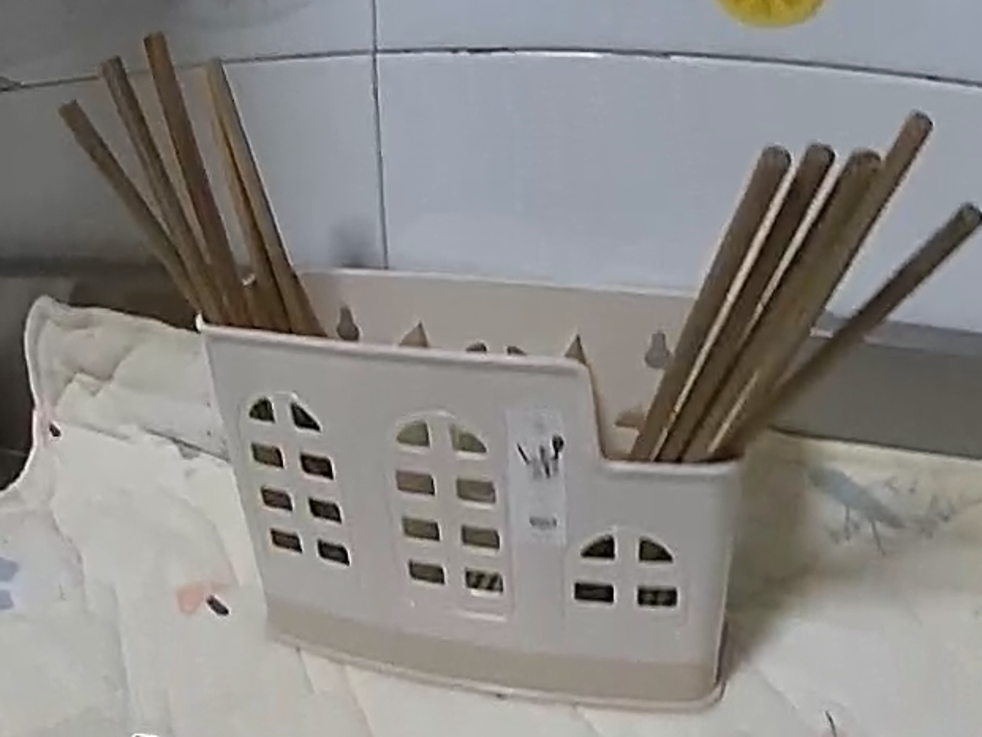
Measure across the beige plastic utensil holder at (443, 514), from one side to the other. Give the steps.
Real size: about 15.3 cm
Edge pixels: (449, 679), (481, 281)
Size in the image = sqrt((481 - 449)^2 + (679 - 281)^2) = 399 px
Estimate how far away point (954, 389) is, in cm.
39.1
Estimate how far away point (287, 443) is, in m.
0.341
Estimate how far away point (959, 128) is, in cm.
36.3
